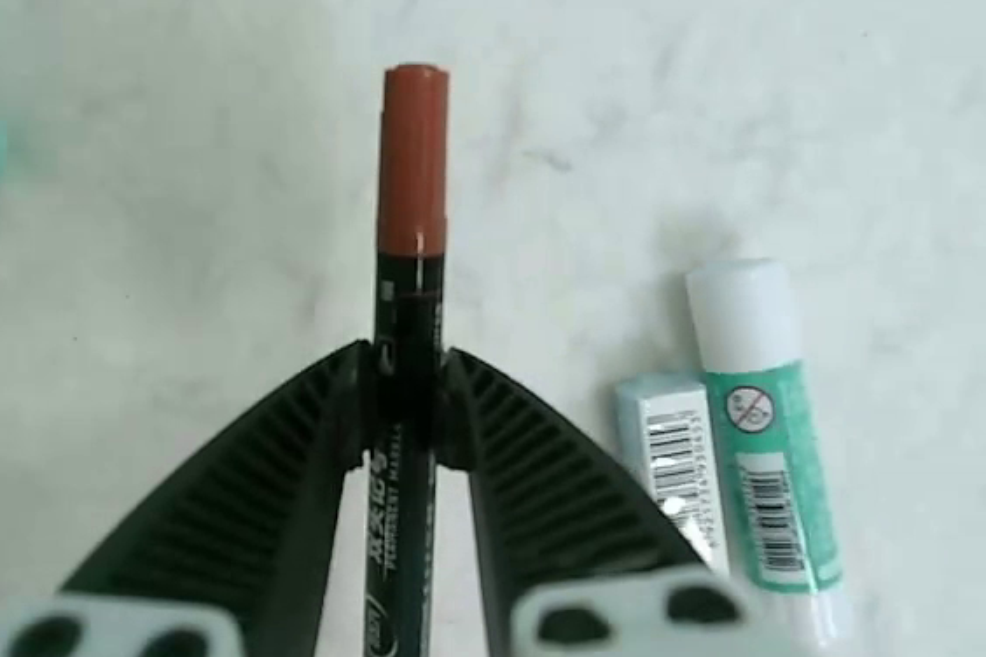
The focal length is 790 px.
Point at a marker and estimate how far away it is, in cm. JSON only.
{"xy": [411, 173], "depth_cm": 12.2}
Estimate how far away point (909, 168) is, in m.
0.185
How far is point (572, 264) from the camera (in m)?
0.181
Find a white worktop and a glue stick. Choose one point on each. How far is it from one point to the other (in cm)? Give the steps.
White worktop: pixel (182, 103), depth ~ 17.6 cm
Glue stick: pixel (756, 418), depth ~ 17.9 cm
Offset in the image plane ~ 14.7 cm
Depth offset = 17.9 - 17.6 = 0.3 cm
Straight-line distance = sqrt(offset in the image plane**2 + depth offset**2) = sqrt(14.7**2 + 0.3**2) = 14.7 cm
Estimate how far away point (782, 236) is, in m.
0.184
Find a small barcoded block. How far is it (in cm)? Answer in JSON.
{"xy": [675, 444], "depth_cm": 17.9}
